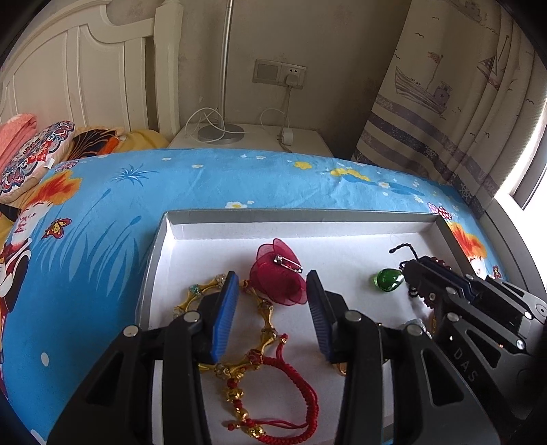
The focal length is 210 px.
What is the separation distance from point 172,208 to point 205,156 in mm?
92

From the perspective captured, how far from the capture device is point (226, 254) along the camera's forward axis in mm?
156

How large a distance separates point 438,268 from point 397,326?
5.5 centimetres

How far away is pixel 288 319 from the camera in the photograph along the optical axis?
13.1cm

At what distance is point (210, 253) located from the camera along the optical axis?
154 mm

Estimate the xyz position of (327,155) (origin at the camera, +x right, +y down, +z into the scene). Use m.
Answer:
(0.166, -0.214, 0.607)

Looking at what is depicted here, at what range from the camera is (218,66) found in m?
0.535

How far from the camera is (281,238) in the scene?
17.3 centimetres

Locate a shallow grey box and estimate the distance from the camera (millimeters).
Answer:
[301,216], 166 millimeters

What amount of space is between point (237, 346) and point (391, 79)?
64.6 centimetres

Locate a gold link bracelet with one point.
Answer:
(264,318)

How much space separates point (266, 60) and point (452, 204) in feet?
2.183

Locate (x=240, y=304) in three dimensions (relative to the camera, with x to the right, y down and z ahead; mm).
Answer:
(-22, 53, 133)

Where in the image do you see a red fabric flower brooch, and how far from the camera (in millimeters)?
(278, 275), 124 millimeters

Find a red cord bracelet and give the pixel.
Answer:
(301, 404)

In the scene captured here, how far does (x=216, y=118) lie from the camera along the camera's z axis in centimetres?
61.8

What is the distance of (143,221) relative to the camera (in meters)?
0.167

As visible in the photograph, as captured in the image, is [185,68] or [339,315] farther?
[185,68]

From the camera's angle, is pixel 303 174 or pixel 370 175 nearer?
pixel 303 174

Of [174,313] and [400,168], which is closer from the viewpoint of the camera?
[174,313]

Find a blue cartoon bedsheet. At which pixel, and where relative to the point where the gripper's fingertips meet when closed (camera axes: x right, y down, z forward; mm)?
[103,212], offset (-172, -48, 32)

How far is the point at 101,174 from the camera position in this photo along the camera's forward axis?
0.637ft

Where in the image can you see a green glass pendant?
[388, 279]
